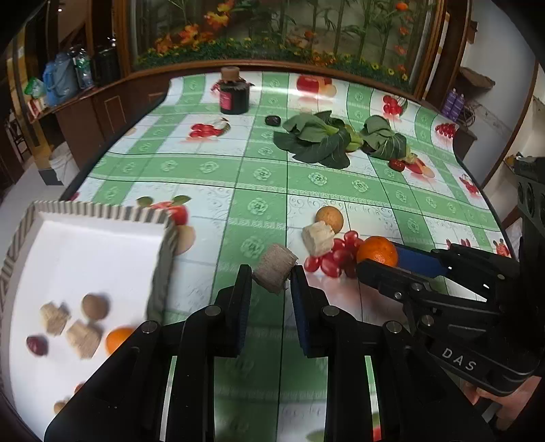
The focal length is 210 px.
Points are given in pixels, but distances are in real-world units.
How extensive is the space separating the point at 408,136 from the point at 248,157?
15.93 inches

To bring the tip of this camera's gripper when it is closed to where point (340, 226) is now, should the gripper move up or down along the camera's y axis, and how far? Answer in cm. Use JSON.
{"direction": "up", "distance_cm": 3.1}

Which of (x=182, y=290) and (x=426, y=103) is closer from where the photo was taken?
(x=182, y=290)

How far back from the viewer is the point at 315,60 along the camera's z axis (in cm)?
86.5

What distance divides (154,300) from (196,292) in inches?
1.55

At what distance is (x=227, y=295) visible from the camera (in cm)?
9.1

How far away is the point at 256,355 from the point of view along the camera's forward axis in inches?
5.14

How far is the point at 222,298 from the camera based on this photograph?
90 millimetres

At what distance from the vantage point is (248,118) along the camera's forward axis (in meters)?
0.345

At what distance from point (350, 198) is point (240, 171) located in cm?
13.6

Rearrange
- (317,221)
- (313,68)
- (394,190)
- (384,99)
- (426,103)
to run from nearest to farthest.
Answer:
(317,221) < (394,190) < (384,99) < (313,68) < (426,103)

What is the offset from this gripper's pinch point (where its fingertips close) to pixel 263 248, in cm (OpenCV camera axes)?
(-0.6, -1.2, 5.6)

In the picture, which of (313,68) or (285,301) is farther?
(313,68)

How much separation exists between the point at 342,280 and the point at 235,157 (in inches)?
7.73

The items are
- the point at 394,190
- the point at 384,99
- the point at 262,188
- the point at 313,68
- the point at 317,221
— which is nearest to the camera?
the point at 317,221

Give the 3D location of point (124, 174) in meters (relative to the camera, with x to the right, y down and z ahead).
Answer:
(-0.201, -0.067, 0.234)

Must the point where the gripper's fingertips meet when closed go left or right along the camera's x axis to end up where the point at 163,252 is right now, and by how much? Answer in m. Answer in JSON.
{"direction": "left", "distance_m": 0.079}

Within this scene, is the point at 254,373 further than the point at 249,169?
No

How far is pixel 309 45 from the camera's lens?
0.817 meters

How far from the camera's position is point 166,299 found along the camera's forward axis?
148 mm

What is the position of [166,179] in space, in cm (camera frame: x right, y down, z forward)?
(-12.7, -5.3, 23.1)

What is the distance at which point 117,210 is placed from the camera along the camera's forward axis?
152mm

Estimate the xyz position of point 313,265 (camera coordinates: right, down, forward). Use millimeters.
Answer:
(38, 38, 180)

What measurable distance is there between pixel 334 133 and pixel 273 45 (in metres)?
0.991

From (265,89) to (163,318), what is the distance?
1.514 ft

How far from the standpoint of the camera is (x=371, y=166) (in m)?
0.288

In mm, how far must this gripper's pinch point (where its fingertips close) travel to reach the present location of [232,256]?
59
